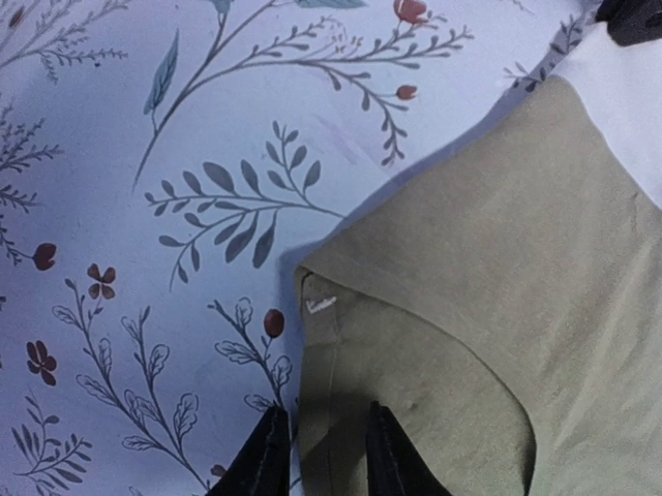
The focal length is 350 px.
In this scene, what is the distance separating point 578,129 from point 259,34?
108 mm

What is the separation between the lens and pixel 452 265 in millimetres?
95

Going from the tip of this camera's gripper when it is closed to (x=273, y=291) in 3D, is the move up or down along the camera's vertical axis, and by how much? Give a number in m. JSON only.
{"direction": "up", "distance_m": 0.039}

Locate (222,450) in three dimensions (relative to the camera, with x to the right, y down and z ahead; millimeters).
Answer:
(-33, 65, 95)

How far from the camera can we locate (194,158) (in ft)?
0.304

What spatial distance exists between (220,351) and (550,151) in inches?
4.65

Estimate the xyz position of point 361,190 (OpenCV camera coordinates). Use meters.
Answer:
(0.009, -0.014, 0.094)

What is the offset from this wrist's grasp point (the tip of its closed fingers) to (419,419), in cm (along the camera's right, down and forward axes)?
(2.7, 0.1, 0.2)

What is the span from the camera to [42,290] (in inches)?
3.63

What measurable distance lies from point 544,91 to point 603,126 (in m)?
0.028

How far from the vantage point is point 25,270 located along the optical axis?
9.2 centimetres

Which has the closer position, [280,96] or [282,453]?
[282,453]

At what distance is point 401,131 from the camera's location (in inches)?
3.68

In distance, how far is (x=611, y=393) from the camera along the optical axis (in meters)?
0.097

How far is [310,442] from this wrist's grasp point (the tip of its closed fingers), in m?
0.010

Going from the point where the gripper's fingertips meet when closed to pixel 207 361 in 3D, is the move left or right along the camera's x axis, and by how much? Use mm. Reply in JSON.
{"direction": "left", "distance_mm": 35}

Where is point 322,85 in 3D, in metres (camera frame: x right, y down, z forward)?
(-0.002, -0.045, 0.093)

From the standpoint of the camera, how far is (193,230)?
3.66 inches

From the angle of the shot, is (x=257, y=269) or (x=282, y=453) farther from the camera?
(x=257, y=269)

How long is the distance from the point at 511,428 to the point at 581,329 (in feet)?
0.135

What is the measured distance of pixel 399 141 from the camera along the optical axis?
0.307 ft

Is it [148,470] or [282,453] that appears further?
[148,470]

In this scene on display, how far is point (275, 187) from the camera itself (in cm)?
9.3

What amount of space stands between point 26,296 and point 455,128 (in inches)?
6.00
